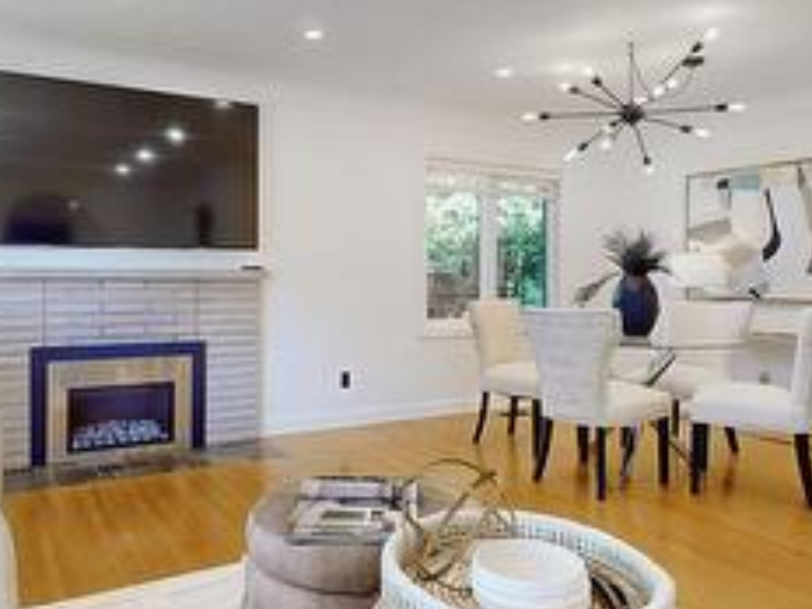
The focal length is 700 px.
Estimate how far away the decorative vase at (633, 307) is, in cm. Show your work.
Edges: (636, 276), (636, 339)
True size ≈ 36.1 cm
Apparent size = 339 - 276 = 63 px
Depth = focal length * true size / apparent size = 700 * 36.1 / 63 = 401.1 cm
